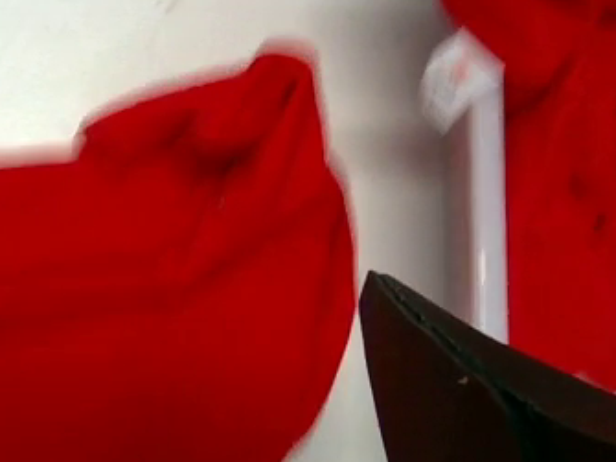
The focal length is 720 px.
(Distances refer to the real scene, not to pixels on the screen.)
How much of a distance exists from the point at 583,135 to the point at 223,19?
19.8 centimetres

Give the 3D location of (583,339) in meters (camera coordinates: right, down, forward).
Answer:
(0.132, 0.052, 0.374)

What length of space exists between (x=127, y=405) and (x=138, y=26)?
19.6 centimetres

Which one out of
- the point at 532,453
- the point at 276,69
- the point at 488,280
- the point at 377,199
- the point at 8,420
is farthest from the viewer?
the point at 377,199

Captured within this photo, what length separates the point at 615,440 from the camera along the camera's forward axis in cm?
7.2

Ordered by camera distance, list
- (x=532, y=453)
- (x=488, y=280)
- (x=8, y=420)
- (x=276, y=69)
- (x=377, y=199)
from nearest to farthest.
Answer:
(x=532, y=453)
(x=488, y=280)
(x=8, y=420)
(x=276, y=69)
(x=377, y=199)

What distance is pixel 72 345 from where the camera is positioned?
33.6 cm

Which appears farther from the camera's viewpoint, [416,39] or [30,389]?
[416,39]

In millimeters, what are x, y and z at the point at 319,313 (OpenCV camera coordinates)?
(5, 42, 375)

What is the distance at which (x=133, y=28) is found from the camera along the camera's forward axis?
1.218ft

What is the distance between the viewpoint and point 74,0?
36.3cm

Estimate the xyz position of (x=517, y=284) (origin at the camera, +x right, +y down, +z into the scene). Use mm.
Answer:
(97, 25, 359)

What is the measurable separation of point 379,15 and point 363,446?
23.6 cm

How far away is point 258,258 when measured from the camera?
1.203 ft

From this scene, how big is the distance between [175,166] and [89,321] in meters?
0.087

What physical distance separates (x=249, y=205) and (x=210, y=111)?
50 millimetres

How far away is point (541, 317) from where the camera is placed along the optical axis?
0.363m

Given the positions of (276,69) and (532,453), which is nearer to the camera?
(532,453)

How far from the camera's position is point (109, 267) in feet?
1.124

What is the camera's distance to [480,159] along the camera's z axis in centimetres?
29.9

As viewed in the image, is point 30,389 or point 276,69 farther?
point 276,69

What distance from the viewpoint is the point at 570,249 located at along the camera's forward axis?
0.378 m

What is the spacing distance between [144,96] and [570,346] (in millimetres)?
243
